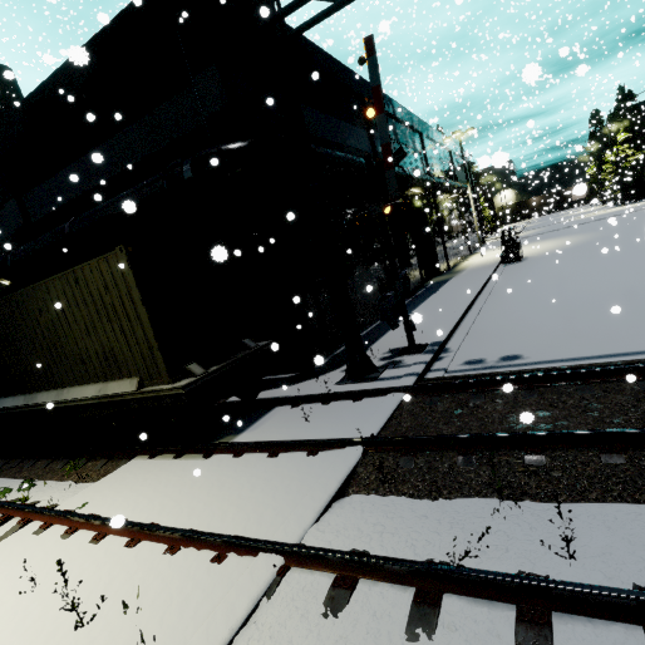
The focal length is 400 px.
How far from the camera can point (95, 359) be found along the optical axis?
8.62m

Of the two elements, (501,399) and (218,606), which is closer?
(218,606)

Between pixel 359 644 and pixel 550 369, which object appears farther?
pixel 550 369

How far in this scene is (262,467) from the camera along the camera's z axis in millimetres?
6447

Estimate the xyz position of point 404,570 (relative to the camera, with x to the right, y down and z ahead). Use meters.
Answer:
(0.74, 2.23, 3.48)

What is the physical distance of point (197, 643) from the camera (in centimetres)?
339

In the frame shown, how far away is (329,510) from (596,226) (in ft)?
131

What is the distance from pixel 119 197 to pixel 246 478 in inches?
371

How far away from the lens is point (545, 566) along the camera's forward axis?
10.7ft

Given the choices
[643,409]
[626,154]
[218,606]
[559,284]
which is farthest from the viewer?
[626,154]

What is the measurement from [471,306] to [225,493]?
1226 centimetres

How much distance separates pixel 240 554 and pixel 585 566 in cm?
340

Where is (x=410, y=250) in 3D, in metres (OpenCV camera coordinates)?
(5.14, -4.10, 23.26)

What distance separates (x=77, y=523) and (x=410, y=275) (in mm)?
18648

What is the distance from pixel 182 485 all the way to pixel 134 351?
2867 mm

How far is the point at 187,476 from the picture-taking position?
691 centimetres

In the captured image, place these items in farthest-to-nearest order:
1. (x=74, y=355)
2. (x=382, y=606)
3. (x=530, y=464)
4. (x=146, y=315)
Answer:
(x=74, y=355) → (x=146, y=315) → (x=530, y=464) → (x=382, y=606)

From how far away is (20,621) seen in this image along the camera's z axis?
4.36m

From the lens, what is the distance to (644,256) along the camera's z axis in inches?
641

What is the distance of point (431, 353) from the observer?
396 inches

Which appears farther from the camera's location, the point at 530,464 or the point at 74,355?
the point at 74,355

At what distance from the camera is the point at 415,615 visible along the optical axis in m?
3.15

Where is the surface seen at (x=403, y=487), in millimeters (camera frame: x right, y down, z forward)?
(1058, 2156, 5104)
